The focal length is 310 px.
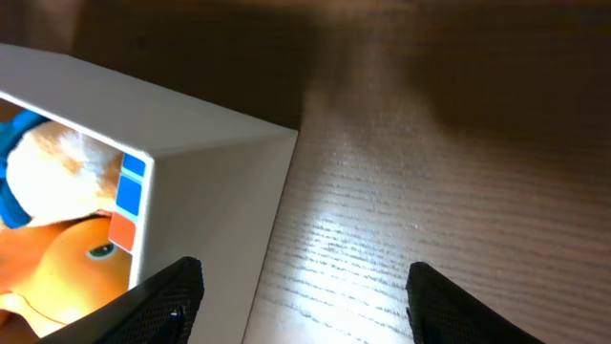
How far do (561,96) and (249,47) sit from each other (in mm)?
148

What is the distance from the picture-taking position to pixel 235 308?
16.7 centimetres

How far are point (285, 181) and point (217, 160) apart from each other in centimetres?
7.6

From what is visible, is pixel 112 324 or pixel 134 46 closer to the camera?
pixel 112 324

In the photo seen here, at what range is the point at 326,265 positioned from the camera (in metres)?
0.176

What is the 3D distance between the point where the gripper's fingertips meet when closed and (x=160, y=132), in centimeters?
6.4

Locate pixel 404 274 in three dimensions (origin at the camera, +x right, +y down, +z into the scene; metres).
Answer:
(0.053, 0.054, 0.161)

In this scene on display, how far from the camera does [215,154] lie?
10.2 centimetres

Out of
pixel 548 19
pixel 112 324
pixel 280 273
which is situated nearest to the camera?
pixel 112 324

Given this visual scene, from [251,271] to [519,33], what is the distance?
0.171 metres

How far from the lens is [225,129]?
0.409 ft

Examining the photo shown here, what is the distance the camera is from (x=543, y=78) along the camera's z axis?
128mm

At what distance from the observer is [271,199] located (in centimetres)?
16.5

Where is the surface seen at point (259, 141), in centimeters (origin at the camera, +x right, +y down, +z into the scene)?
(-1.8, -1.2, 12.8)

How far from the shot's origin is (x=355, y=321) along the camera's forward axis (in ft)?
0.575

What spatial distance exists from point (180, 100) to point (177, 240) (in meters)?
0.092

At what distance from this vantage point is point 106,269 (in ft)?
0.488

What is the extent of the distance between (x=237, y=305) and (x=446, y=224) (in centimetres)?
11.7

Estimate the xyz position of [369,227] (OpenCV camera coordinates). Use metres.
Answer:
(0.035, 0.030, 0.164)

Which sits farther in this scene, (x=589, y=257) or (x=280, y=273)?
(x=280, y=273)

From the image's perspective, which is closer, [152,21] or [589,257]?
[589,257]

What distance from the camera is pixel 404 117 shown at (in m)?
0.149

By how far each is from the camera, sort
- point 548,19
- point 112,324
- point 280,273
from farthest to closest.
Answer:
point 280,273
point 548,19
point 112,324

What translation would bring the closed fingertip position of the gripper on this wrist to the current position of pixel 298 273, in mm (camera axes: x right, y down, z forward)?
(-2, 26, 88)

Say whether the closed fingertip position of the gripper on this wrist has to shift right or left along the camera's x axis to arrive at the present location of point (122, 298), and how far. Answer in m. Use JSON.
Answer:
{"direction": "left", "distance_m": 0.038}

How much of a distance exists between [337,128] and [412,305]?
94mm

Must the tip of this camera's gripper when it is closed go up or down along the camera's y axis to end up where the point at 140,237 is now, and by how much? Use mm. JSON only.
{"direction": "up", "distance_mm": 17}
